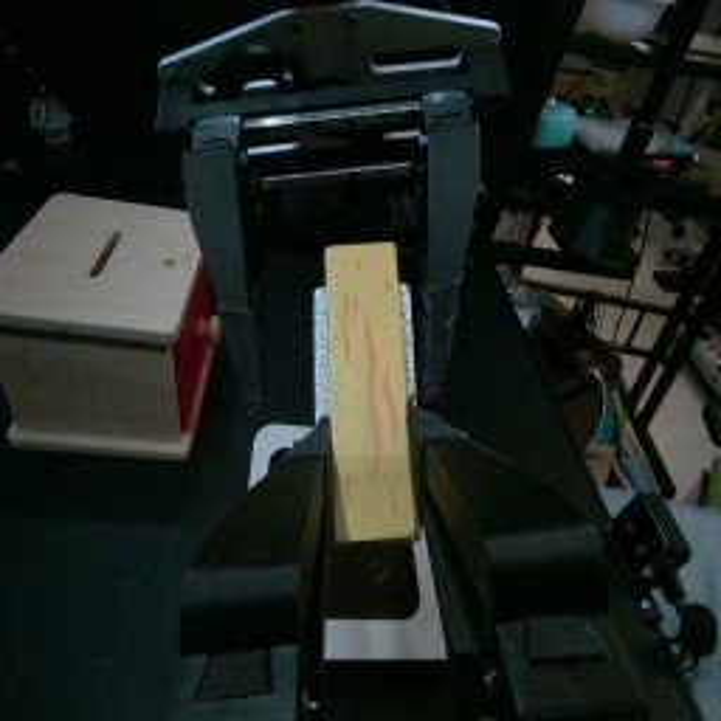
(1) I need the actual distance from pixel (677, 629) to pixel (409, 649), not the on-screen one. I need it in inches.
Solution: About 9 in apart.
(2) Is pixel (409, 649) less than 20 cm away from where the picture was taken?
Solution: nope
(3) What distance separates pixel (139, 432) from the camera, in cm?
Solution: 36 cm, roughly.
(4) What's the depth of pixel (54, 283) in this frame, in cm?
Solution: It's roughly 32 cm from the lens.
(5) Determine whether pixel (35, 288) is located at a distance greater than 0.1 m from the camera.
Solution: yep
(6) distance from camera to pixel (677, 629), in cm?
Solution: About 34 cm from the camera.
